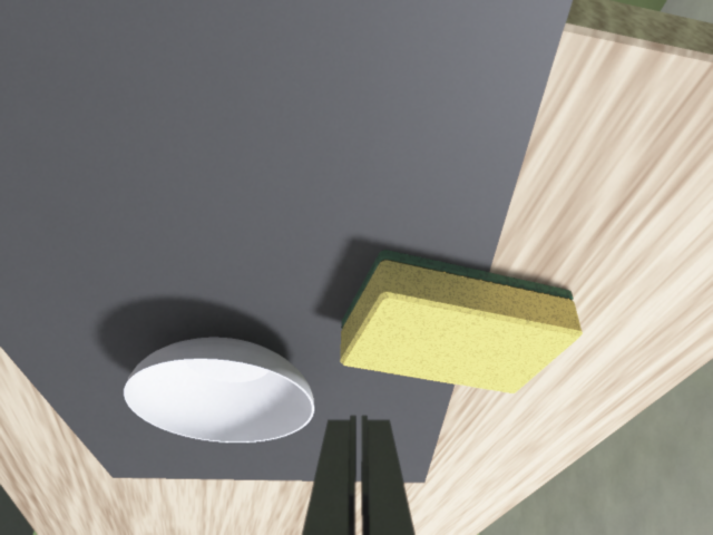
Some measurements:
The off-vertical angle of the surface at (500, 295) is 0 deg.
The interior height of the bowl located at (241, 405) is 31 millimetres.
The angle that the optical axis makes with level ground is 38 deg.
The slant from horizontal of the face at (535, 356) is 0 deg.
